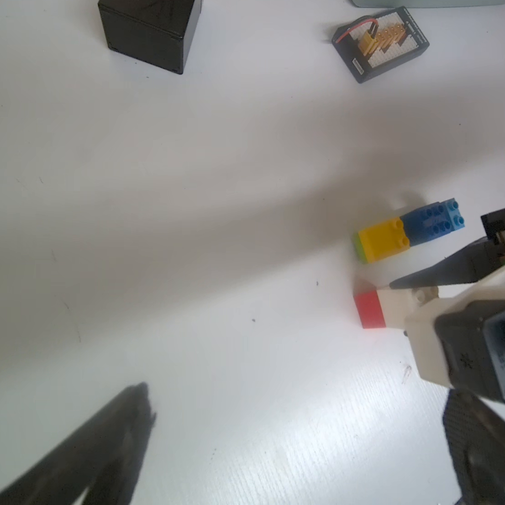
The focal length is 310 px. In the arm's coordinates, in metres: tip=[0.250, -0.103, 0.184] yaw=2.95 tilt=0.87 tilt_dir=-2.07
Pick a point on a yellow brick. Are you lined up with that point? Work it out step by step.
Yellow brick: at (382, 240)
Going straight down, the gripper lands at: (225, 369)
Offset right in the image ≈ 0.137 m
Offset up in the image ≈ 0.106 m
Image right, in the arm's axes = (cos(yaw), sin(yaw)) = (cos(2.95), sin(2.95)) = (-0.982, 0.190)
Image up, in the arm's axes = (-sin(yaw), cos(yaw)) = (-0.190, -0.982)
Move = offset right × image right + offset up × image up = 0.137 × (-0.982, 0.190) + 0.106 × (-0.190, -0.982) = (-0.155, -0.078) m
Target = tip + move = (0.250, -0.103) + (-0.155, -0.078) = (0.095, -0.181) m
Distance to move = √((-0.155)² + (-0.078)²) = 0.174 m
Lined up (within 0.02 m)? 0.174 ≥ 0.02, so no
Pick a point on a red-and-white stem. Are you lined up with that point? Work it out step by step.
Red-and-white stem: at (376, 309)
Going straight down, the gripper lands at: (225, 369)
Offset right in the image ≈ 0.133 m
Offset up in the image ≈ 0.046 m
Image right, in the arm's axes = (cos(yaw), sin(yaw)) = (cos(2.95), sin(2.95)) = (-0.982, 0.190)
Image up, in the arm's axes = (-sin(yaw), cos(yaw)) = (-0.190, -0.982)
Move = offset right × image right + offset up × image up = 0.133 × (-0.982, 0.190) + 0.046 × (-0.190, -0.982) = (-0.139, -0.020) m
Target = tip + move = (0.250, -0.103) + (-0.139, -0.020) = (0.111, -0.123) m
Distance to move = √((-0.139)² + (-0.020)²) = 0.140 m
Lined up (within 0.02 m)? 0.140 ≥ 0.02, so no
